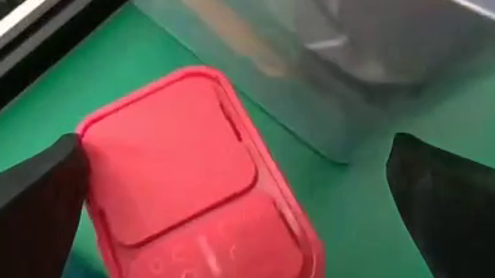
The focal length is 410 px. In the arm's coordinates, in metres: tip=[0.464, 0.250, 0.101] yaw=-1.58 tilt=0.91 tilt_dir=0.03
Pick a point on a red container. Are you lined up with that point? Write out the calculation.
Red container: pixel (202, 190)
Where the gripper would land if it went straight down: (237, 157)
Offset right in the picture ≈ -0.010 m
Offset up in the picture ≈ -0.009 m
Picture right, in the arm's axes = (cos(yaw), sin(yaw)) = (cos(-1.58), sin(-1.58)) = (-0.009, -1.000)
Picture up, in the arm's axes = (-sin(yaw), cos(yaw)) = (1.000, -0.009)
Move = offset right × picture right + offset up × picture up = -0.010 × (-0.009, -1.000) + (-0.009) × (1.000, -0.009) = (-0.009, 0.010) m
New position = tip + move = (0.464, 0.250) + (-0.009, 0.010) = (0.455, 0.260) m
Distance to move = √((-0.009)² + 0.010²) = 0.013 m
Lined up (within 0.02 m)? 0.013 < 0.02, so yes
